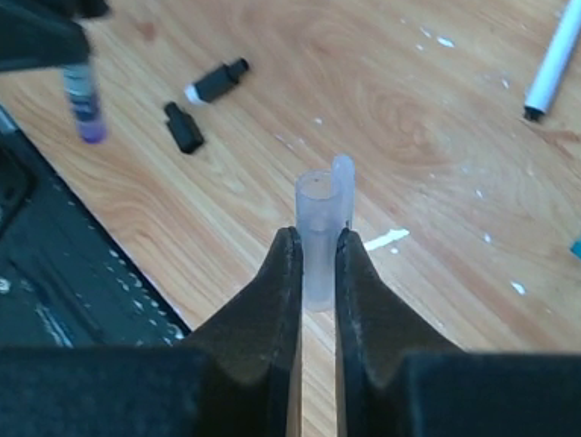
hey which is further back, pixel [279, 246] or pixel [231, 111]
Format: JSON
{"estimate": "pixel [231, 111]"}

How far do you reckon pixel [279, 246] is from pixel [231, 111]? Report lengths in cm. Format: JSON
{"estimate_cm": 22.8}

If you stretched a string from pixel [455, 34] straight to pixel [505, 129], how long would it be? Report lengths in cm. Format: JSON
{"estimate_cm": 5.6}

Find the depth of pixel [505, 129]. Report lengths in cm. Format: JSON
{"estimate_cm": 27.2}

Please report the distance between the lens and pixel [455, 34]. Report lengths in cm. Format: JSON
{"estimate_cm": 28.6}

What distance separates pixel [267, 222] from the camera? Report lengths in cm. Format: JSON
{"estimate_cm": 33.0}

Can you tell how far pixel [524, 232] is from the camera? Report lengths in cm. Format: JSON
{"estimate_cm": 26.6}

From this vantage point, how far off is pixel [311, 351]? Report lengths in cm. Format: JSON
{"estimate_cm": 31.2}

